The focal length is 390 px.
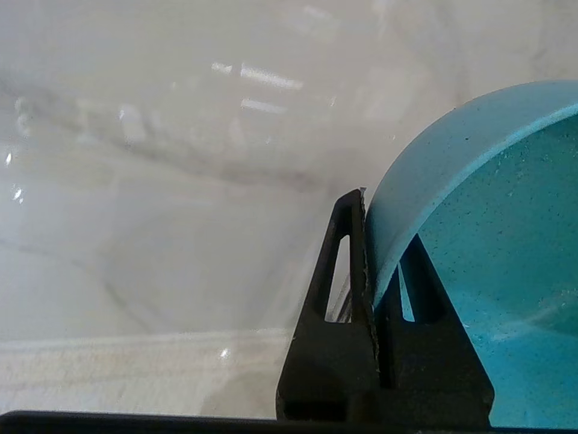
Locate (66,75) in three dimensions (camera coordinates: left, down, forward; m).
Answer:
(0.167, -0.107, 0.314)

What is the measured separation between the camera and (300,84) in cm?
37.8

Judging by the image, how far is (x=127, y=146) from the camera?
355 mm

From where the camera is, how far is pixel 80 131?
333 millimetres

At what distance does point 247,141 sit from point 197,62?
8.2 cm

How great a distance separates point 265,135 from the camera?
15.33 inches

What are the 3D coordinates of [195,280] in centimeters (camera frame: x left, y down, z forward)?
(9.6, 6.6, 42.1)

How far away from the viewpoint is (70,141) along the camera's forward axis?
0.34 metres

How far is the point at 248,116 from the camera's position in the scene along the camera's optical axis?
1.234 ft

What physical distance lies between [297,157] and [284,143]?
0.02m

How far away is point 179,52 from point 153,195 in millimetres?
131

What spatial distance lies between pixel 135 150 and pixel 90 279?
0.13 m

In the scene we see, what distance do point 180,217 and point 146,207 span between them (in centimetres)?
3.4

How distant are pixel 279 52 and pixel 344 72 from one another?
0.223ft

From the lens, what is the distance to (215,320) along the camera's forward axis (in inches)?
17.49

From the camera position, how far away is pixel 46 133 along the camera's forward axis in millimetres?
326

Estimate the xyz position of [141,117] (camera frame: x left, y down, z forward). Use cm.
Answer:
(12.3, -8.4, 34.6)

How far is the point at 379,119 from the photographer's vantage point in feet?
1.34
